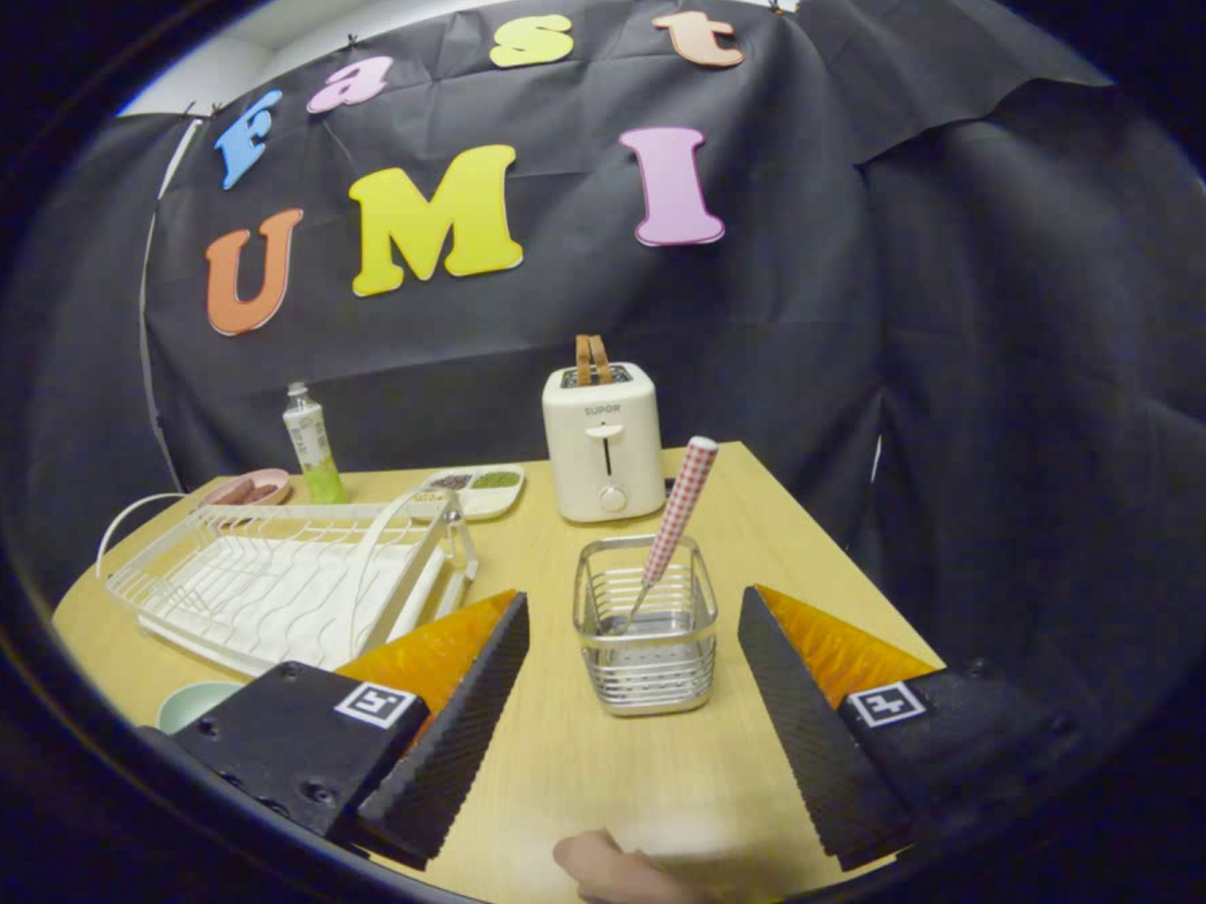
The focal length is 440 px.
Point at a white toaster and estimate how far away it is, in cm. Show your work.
Pixel: (601, 416)
Edges: (548, 448), (659, 435)
Apparent size = √((659 − 548)² + (448 − 435)²) = 112 px
Physical size ≈ 11.7 cm
Depth = focal length × physical size / apparent size = 440 × 11.7 / 112 = 46.0 cm
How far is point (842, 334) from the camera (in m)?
0.784
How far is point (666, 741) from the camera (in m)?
0.183
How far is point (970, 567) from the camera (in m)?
0.526
